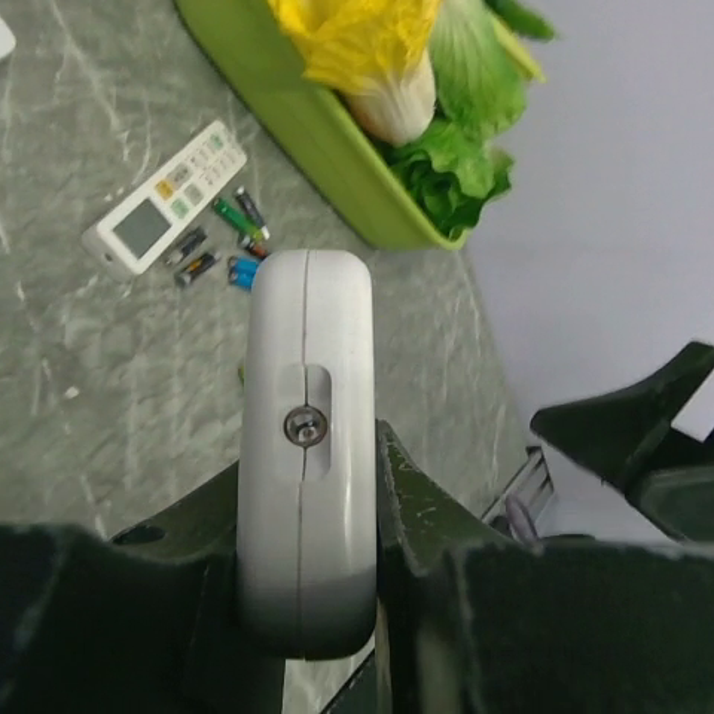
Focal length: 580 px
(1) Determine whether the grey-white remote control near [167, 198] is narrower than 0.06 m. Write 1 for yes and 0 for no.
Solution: 1
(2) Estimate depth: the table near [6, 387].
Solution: 0.277 m
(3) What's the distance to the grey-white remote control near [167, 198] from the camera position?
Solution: 0.358 m
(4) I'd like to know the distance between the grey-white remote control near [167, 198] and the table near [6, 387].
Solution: 0.148 m
